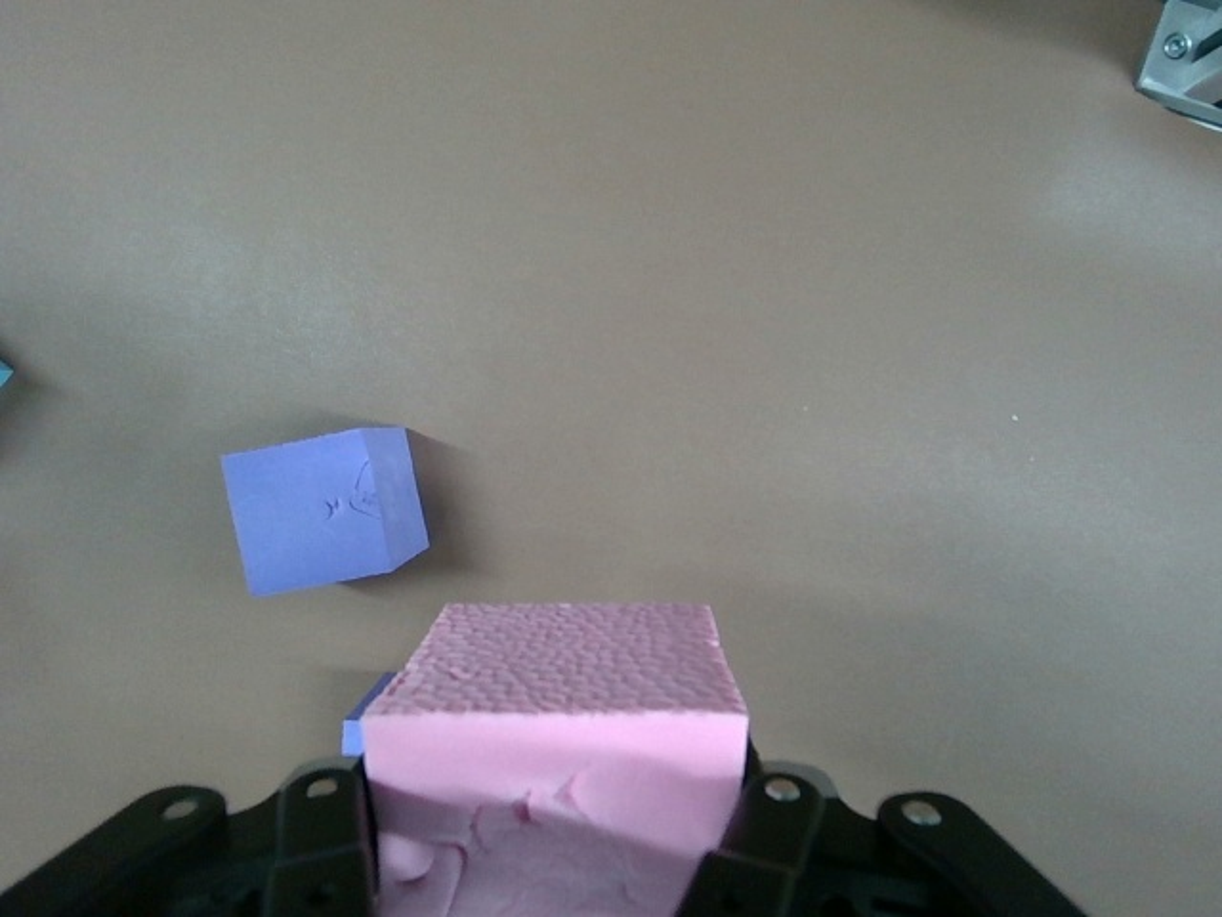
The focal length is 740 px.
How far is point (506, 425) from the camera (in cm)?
35.6
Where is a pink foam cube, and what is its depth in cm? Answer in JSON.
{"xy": [558, 717], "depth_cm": 10.9}
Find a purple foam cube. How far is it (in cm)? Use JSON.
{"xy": [321, 509], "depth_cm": 29.8}
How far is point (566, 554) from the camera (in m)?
0.360
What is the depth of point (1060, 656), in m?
0.363
